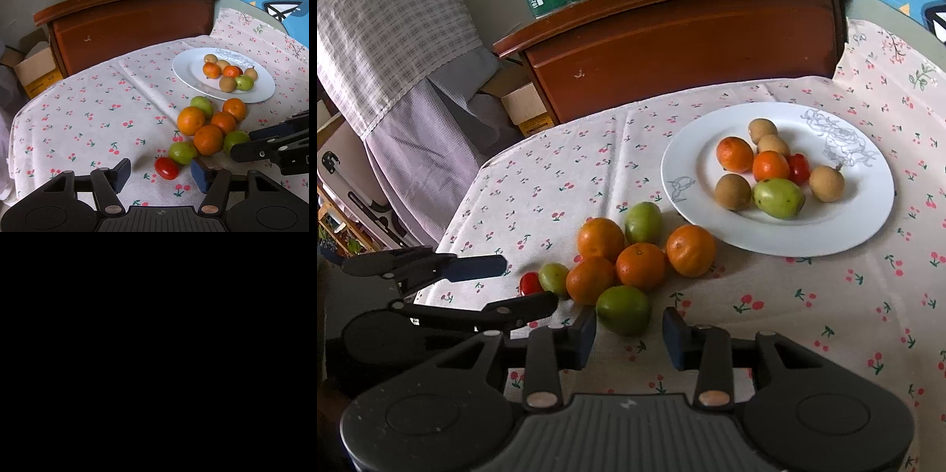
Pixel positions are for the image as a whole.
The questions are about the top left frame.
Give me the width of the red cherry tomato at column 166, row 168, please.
2.7 cm
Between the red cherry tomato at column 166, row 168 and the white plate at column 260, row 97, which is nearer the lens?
The red cherry tomato
